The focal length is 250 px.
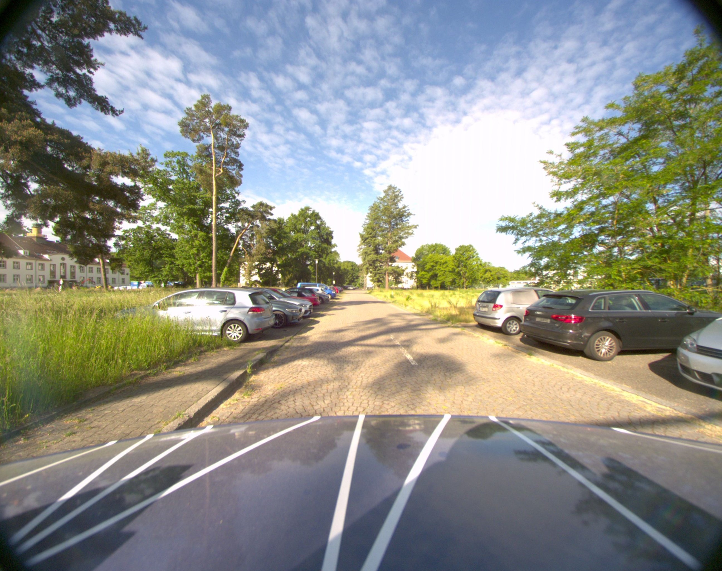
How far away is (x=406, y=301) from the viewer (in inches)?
862

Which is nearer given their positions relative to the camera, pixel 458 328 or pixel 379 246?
pixel 458 328

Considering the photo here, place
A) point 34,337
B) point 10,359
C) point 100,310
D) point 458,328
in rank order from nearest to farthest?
point 10,359
point 34,337
point 100,310
point 458,328

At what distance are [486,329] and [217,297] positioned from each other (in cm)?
834

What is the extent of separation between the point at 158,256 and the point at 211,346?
82.1 m

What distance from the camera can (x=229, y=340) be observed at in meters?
6.56

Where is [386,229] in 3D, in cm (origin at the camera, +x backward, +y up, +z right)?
(-7481, 1719, 716)

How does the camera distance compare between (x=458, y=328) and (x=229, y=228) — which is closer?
(x=458, y=328)

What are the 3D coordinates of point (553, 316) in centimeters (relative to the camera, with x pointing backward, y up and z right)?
(-563, -62, 424)

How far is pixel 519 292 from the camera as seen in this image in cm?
816

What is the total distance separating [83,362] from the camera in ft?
11.7

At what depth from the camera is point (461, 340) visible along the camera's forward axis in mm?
7952

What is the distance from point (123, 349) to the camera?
4.34 m

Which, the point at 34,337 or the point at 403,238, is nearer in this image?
the point at 34,337

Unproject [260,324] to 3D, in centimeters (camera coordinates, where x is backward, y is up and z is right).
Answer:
(-692, -98, -278)

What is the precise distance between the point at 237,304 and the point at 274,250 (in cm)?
6554

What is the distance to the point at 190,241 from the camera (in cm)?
4740

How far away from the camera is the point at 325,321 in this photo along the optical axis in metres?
12.1

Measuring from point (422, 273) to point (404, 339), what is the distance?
6905 cm

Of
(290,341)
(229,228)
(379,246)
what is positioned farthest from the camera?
(379,246)

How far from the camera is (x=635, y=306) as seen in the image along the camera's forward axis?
536 centimetres

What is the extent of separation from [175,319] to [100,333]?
2.00 metres

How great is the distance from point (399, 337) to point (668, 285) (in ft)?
36.7
